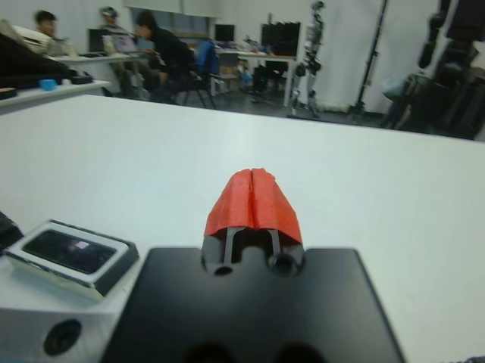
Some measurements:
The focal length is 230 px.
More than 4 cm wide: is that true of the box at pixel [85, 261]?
Yes.

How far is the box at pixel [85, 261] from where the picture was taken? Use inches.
I'd estimate 7.4 in.

